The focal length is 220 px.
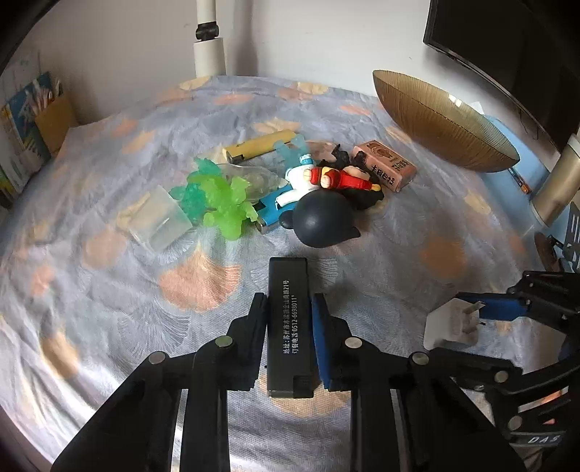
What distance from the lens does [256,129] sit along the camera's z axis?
0.792 ft

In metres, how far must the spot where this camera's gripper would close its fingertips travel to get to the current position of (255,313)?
0.034

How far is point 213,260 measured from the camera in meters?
0.142

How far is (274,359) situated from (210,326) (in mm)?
45

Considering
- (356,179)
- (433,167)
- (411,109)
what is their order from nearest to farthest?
(356,179), (411,109), (433,167)

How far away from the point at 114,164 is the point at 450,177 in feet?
1.398

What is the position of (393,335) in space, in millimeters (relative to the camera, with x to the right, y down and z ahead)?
(66, 57, 118)

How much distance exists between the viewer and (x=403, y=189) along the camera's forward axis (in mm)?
192

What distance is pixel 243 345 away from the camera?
79 millimetres

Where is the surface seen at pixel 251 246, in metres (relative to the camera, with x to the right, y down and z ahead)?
(-0.024, 0.003, 0.150)

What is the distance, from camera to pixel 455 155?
0.657ft

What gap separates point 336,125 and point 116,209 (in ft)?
0.891

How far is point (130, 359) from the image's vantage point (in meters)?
0.098

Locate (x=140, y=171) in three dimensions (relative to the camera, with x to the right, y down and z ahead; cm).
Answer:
(-15.7, -7.6, 19.3)

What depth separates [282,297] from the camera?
119 millimetres

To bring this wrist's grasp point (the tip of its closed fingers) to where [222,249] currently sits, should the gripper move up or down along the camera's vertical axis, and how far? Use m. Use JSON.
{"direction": "up", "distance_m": 0.030}

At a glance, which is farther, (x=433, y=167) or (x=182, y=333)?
(x=433, y=167)

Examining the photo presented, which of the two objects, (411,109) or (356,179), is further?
(411,109)

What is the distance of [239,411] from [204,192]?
129 millimetres

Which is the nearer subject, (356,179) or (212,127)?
(356,179)

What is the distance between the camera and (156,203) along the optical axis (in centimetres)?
12.5

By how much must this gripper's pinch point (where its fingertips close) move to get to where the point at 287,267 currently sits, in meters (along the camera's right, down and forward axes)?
(0.000, -0.020, 0.000)

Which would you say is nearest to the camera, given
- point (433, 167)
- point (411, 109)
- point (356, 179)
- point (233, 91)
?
point (356, 179)

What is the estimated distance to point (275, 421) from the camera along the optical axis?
3.49 inches

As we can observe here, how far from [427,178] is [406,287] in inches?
5.79

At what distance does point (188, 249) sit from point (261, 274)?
56 millimetres

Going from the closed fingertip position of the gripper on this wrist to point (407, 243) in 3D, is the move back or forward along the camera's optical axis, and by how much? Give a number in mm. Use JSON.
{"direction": "forward", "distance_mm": 26}
